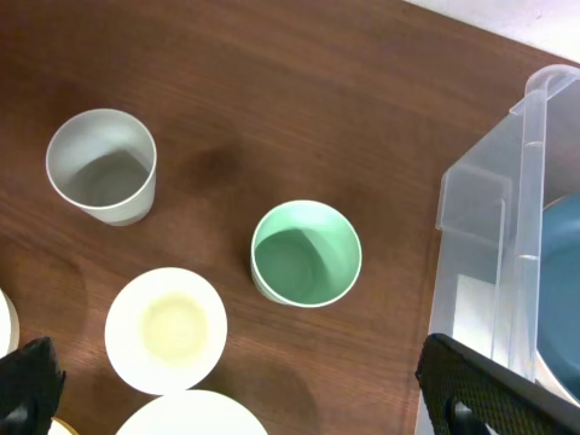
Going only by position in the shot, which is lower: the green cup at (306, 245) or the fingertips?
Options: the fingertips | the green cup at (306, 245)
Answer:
the fingertips
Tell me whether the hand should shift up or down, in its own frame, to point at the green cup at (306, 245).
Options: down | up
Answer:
down
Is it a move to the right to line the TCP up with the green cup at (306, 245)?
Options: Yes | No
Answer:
Yes
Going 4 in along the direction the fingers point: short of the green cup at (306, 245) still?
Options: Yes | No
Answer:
Yes
